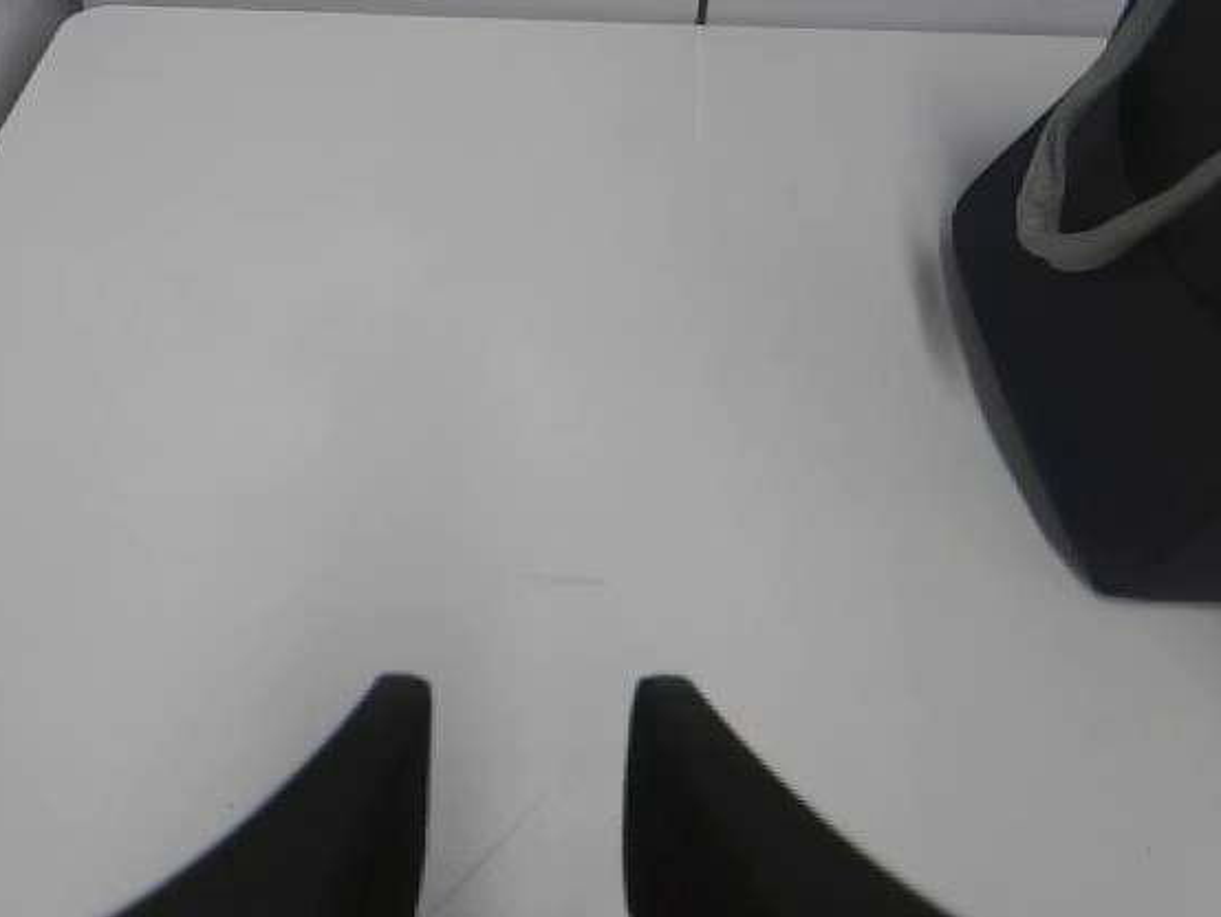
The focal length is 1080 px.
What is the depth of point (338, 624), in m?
0.417
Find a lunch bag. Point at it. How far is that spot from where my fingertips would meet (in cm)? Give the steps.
Where the fingertips would meet: pixel (535, 778), depth ~ 12.0 cm
Lunch bag: pixel (1114, 373), depth ~ 41.6 cm
Forward = object depth - fingertip depth = 41.6 - 12.0 = 29.6 cm
Right of the fingertips ~ 22.5 cm
Down from the fingertips ~ -7.7 cm
Total distance = sqrt(forward**2 + right**2 + down**2) = sqrt(29.6**2 + 22.5**2 + (-7.7)**2) = 38.0 cm
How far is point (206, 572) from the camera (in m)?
0.434
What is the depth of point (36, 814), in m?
0.372
